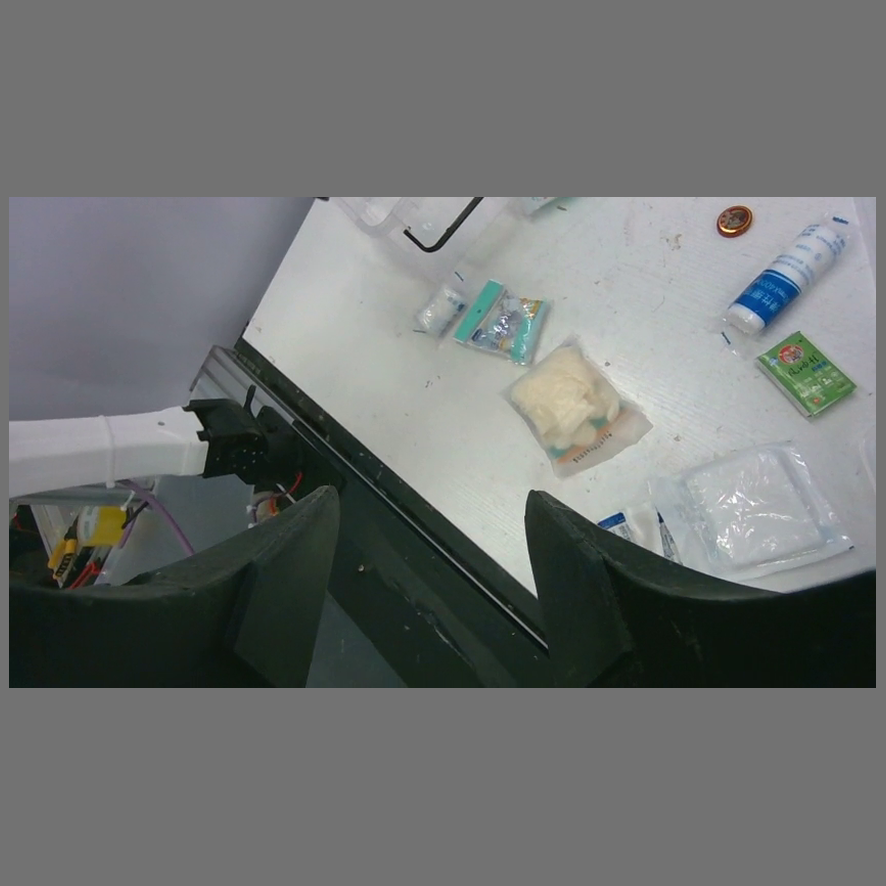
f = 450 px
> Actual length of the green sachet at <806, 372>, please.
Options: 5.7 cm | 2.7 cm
5.7 cm
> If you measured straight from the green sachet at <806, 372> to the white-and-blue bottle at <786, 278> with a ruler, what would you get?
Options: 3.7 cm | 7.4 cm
7.4 cm
